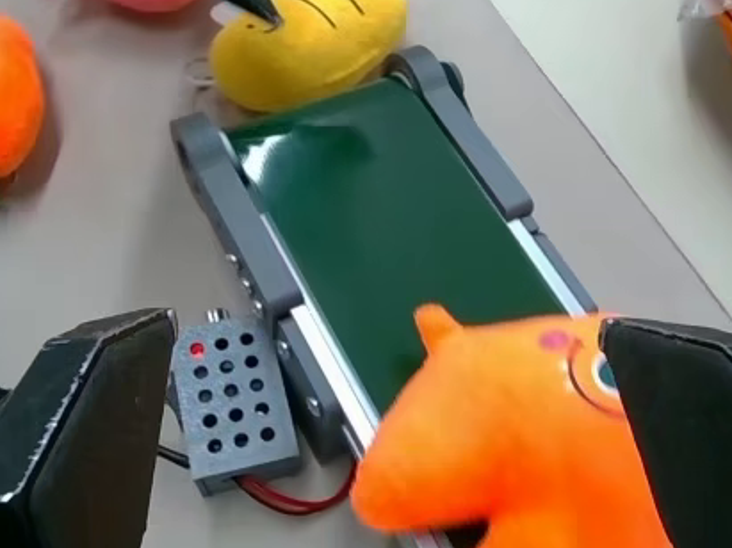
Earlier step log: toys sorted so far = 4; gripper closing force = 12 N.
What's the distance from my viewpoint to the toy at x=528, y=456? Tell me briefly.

About 185 mm from the camera.

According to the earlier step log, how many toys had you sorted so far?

I had sorted 4 toys so far.

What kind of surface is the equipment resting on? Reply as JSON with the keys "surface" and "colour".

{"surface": "flat, smooth tabletop-like surface", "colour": "light grey"}

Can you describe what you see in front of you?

A small conveyor with grey side brackets runs diagonally across the view, with a grey box full of round holes wired up beside it. A plush toy is near the gripper at one end, and more soft toys lie around the far end. Dark gripper fingers show at the left and right edges.

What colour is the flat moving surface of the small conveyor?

Dark green

